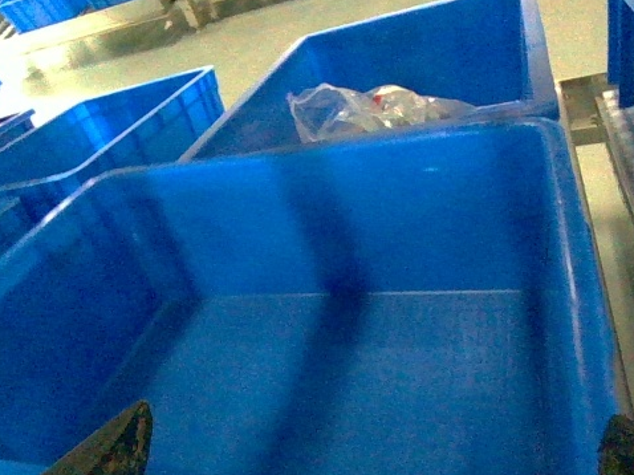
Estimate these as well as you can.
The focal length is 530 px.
**Say whether the blue crate at pixel (383, 405) is less than 50 cm from the pincer tips. Format: JSON**
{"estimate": true}

